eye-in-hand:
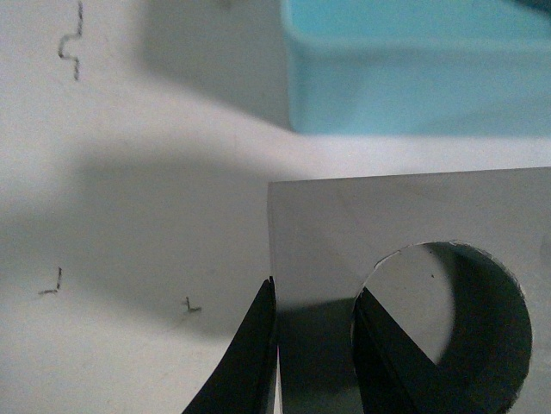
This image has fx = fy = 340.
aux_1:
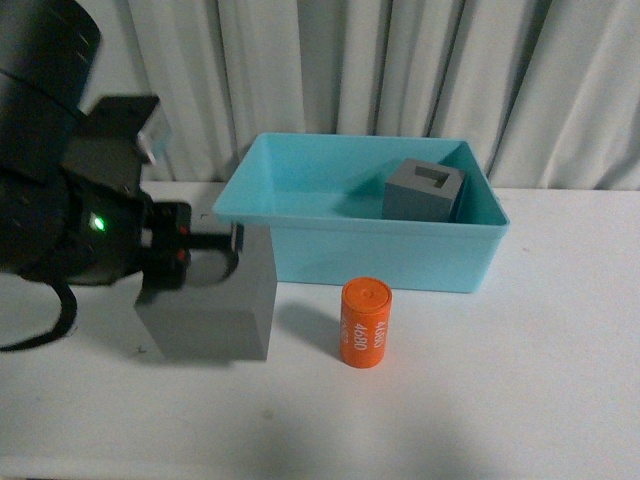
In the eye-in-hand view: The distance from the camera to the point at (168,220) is 226 mm.
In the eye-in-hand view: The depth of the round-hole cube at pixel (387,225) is 97 mm.
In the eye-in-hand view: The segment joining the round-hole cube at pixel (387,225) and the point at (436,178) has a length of 21 mm.
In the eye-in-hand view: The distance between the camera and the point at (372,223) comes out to 96 mm.
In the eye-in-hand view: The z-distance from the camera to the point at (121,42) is 261 mm.
